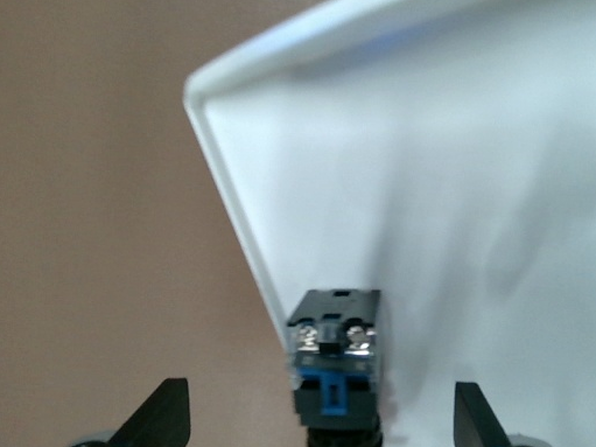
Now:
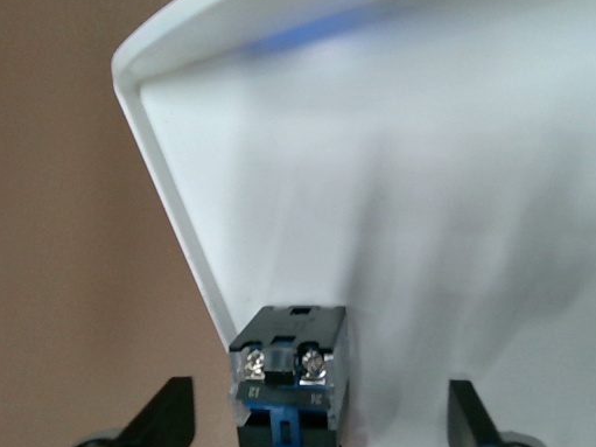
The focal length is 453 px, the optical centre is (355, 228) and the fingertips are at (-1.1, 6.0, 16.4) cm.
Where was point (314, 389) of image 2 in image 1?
[359, 357]
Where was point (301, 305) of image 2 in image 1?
[341, 288]
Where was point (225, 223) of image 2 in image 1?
[274, 218]
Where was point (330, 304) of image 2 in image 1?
[366, 288]
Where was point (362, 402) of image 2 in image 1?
[393, 374]
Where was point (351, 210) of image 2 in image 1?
[385, 206]
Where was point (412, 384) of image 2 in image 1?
[436, 359]
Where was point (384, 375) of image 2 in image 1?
[412, 350]
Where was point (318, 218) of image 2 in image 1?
[356, 213]
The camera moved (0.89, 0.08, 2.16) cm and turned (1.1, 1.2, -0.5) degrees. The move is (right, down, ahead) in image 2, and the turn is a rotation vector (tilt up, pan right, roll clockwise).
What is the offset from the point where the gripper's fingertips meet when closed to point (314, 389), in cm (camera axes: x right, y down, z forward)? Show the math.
Same point in image 1: (359, 357)
Lens distortion: small
Corrected for the turn = (359, 357) rotated by (-1.1, -1.2, 0.5) degrees = (348, 366)
Parallax in x = 348 − 314 = 34 px
Pixels from centre = 348 − 355 = -7 px
Depth = (focal length × move right − pixels from centre × move ahead) / parallax = (453 × 0.89 − (-7) × 2.16) / 34 = (403.17 − (-15.12)) / 34 = 418.29 / 34 = 12.3 cm
Right of the camera = (x − centre x) × depth / focal length = (314 − 355) × 12.3 / 453 = -1.1 cm
Down from the camera = (y − centre y) × depth / focal length = (389 − 228) × 12.3 / 453 = 4.4 cm
Offset = (right, down, depth) − fingertips = (-1.1, 4.4, 12.3) − (-1.1, 6.0, 16.4) = (0.0, -1.6, -4.1) cm
Between the fingers? no
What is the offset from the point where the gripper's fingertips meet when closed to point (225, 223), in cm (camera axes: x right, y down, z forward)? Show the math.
Same point in image 1: (274, 218)
Lens distortion: small
Corrected for the turn = (274, 218) rotated by (-1.1, -1.2, 0.5) degrees = (264, 226)
Parallax in x = 264 − 225 = 39 px
Pixels from centre = 264 − 355 = -91 px
Depth = (focal length × move right − pixels from centre × move ahead) / parallax = (453 × 0.89 − (-91) × 2.16) / 39 = (403.17 − (-196.56)) / 39 = 599.73 / 39 = 15.4 cm
Right of the camera = (x − centre x) × depth / focal length = (225 − 355) × 15.4 / 453 = -4.4 cm
Down from the camera = (y − centre y) × depth / focal length = (223 − 228) × 15.4 / 453 = -0.2 cm
Offset = (right, down, depth) − fingertips = (-4.4, -0.2, 15.4) − (-1.1, 6.0, 16.4) = (-3.3, -6.2, -1.0) cm
Between the fingers? no
